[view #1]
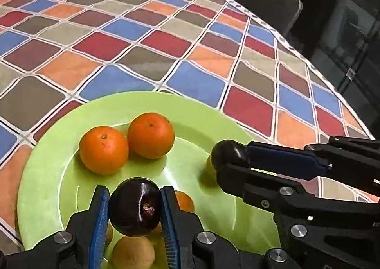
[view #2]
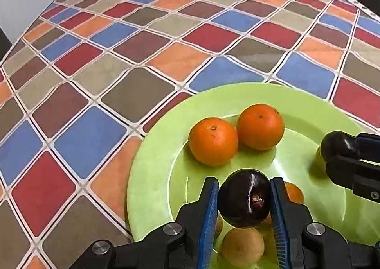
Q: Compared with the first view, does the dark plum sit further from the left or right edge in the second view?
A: left
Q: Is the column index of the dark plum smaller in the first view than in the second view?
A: yes
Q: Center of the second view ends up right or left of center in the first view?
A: left
